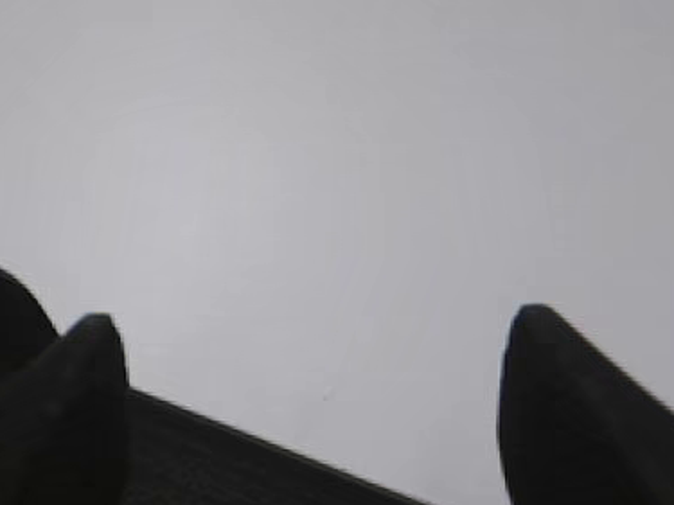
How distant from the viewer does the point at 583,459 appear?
0.308 ft

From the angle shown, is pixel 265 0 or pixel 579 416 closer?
pixel 579 416

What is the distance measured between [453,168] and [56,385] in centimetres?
27.1

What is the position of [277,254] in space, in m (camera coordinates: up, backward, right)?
(-0.001, -0.337, -0.023)

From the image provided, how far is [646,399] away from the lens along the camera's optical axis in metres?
0.095

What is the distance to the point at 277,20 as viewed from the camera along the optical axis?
14.71 inches

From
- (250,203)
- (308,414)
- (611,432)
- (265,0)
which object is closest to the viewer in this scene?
(611,432)

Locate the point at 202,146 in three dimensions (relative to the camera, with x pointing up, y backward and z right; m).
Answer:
(0.043, -0.352, -0.054)

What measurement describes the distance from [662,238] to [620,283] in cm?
2.6

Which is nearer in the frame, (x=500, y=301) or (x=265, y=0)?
(x=500, y=301)

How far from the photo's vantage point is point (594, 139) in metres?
0.360

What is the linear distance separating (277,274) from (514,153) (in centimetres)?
10.8

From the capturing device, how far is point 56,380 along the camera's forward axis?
0.099m

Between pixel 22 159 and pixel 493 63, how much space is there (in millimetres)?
197

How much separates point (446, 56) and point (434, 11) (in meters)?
0.023

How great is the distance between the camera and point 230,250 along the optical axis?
0.337 metres

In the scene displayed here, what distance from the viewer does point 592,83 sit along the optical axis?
37.0 cm

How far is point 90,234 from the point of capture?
13.26 inches

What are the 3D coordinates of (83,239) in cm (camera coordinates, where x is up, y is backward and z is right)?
(0.5, -33.6, -9.7)

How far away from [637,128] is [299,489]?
69.3 cm

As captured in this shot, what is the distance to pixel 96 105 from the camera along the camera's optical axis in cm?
35.6

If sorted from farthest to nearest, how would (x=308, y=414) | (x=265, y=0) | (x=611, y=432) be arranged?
(x=265, y=0) > (x=308, y=414) > (x=611, y=432)

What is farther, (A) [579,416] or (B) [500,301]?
(B) [500,301]
